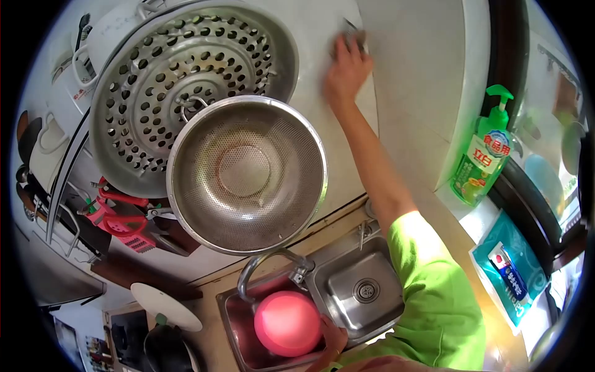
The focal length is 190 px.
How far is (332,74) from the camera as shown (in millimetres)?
289

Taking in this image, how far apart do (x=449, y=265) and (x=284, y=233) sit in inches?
8.72

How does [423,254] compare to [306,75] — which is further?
[306,75]

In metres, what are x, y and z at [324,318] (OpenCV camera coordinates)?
(0.071, 0.444, 0.492)

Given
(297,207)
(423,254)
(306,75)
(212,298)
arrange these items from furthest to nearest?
1. (212,298)
2. (306,75)
3. (297,207)
4. (423,254)

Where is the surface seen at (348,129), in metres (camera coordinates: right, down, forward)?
(0.080, -0.088, 0.315)

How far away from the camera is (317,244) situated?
2.110 feet

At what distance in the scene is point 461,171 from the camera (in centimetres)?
28.4

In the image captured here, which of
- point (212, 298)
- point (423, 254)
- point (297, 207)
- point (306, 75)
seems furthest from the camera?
point (212, 298)

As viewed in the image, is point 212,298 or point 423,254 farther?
point 212,298

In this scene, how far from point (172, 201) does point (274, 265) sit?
543 millimetres

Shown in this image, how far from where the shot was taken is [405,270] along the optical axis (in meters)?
0.199

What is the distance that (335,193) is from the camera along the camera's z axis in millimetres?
591

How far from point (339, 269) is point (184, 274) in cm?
62.0

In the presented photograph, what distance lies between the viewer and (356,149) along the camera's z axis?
31.8 centimetres

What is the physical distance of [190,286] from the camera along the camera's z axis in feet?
1.879

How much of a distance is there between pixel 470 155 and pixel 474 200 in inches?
4.61

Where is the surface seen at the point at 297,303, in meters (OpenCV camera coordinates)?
(-0.019, 0.493, 0.651)

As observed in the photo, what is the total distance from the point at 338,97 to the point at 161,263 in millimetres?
750

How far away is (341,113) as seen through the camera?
12.37 inches

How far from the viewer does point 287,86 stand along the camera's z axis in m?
0.223

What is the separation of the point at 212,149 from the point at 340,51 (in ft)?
0.852
